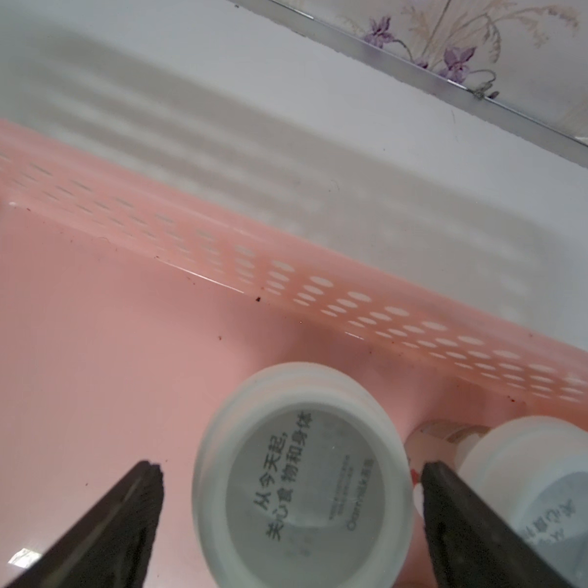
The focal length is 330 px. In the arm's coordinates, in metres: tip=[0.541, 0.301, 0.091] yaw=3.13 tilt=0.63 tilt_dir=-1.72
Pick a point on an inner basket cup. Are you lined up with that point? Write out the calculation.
Inner basket cup: pixel (300, 478)
Where the gripper would land if it went straight down: (282, 478)
Offset right in the picture ~ 0.006 m
Offset up in the picture ~ -0.001 m
Picture right, in the arm's axes = (cos(yaw), sin(yaw)) = (cos(3.13), sin(3.13)) = (-1.000, 0.012)
Picture up, in the arm's axes = (-sin(yaw), cos(yaw)) = (-0.012, -1.000)
Move = offset right * picture right + offset up * picture up = 0.006 * (-1.000, 0.012) + (-0.001) * (-0.012, -1.000) = (-0.006, 0.001) m
Target = tip + move = (0.541, 0.301) + (-0.006, 0.001) = (0.535, 0.302) m
Distance to move = sqrt((-0.006)**2 + 0.001**2) = 0.006 m
Lined up (within 0.02 m)? 0.006 < 0.02, so yes
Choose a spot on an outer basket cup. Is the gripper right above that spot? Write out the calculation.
Outer basket cup: pixel (564, 503)
Where the gripper would land if it went straight down: (282, 478)
Offset right in the picture ~ 0.092 m
Offset up in the picture ~ -0.010 m
Picture right, in the arm's axes = (cos(yaw), sin(yaw)) = (cos(3.13), sin(3.13)) = (-1.000, 0.012)
Picture up, in the arm's axes = (-sin(yaw), cos(yaw)) = (-0.012, -1.000)
Move = offset right * picture right + offset up * picture up = 0.092 * (-1.000, 0.012) + (-0.010) * (-0.012, -1.000) = (-0.092, 0.011) m
Target = tip + move = (0.541, 0.301) + (-0.092, 0.011) = (0.449, 0.312) m
Distance to move = sqrt((-0.092)**2 + 0.011**2) = 0.093 m
Lined up (within 0.02 m)? 0.093 >= 0.02, so no
